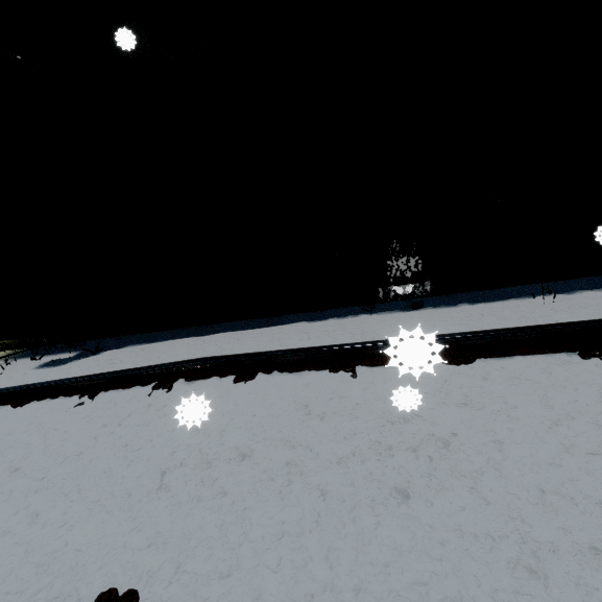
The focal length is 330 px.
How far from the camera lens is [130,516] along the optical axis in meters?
1.80

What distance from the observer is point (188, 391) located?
3.04m

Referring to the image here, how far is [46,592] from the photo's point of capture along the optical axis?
1.49 metres

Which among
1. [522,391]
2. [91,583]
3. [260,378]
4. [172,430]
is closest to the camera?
[91,583]

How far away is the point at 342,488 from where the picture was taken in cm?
174

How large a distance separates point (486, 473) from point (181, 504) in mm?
1615

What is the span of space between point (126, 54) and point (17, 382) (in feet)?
15.8

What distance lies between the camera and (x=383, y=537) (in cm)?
144

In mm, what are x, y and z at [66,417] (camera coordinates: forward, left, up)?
(3020, 2186, -1091)

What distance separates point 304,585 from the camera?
4.37 ft

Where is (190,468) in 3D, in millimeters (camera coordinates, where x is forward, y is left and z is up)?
(2070, 699, -1060)

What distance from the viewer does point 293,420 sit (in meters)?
2.34

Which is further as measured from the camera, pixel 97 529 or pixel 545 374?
pixel 545 374

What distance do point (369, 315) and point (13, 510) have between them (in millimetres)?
3532

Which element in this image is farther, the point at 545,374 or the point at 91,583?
the point at 545,374

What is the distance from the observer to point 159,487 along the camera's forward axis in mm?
1970

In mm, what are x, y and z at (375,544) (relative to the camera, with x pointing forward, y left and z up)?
(1437, -315, -1045)

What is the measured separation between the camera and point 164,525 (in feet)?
5.62

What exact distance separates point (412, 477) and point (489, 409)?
731 millimetres

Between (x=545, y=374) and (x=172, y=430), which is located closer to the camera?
(x=545, y=374)

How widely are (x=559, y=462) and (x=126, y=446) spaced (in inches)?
106

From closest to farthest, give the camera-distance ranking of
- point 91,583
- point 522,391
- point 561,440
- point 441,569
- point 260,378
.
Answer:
point 441,569 < point 91,583 < point 561,440 < point 522,391 < point 260,378

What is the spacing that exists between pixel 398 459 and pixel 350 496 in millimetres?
338
